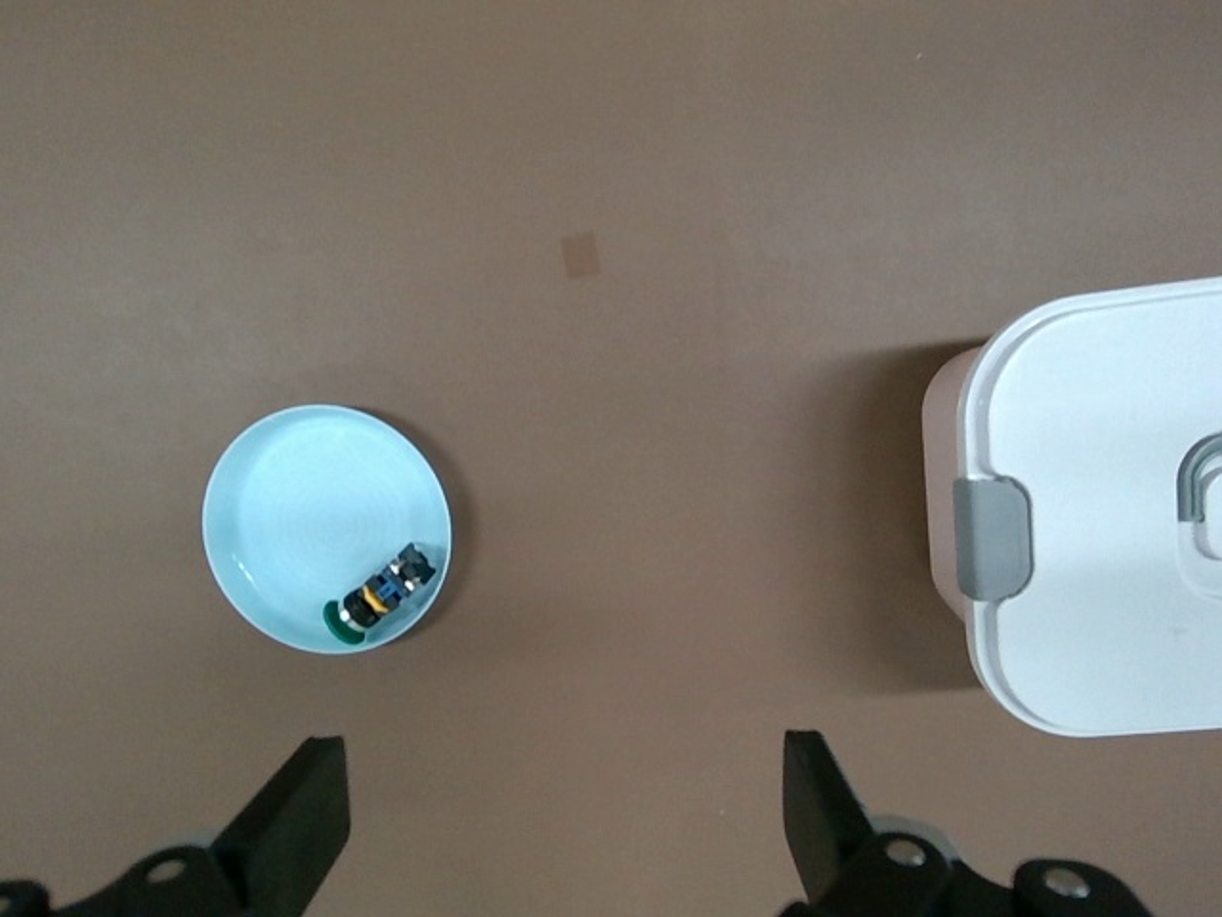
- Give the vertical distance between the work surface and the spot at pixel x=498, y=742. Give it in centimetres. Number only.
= 0.0
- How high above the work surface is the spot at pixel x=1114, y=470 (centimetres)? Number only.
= 15.3
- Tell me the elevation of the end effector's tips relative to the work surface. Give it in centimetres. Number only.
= 38.1
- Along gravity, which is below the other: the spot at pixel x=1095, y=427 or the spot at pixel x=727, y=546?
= spot at pixel x=727, y=546
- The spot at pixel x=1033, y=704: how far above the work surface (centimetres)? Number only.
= 15.4
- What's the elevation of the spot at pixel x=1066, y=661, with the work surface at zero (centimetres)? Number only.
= 15.4
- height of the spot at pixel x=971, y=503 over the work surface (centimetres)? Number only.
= 15.3
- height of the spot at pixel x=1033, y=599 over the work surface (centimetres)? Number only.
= 15.4
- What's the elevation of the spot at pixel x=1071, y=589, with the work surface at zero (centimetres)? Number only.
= 15.3
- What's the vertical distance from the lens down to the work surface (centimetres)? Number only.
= 53.6
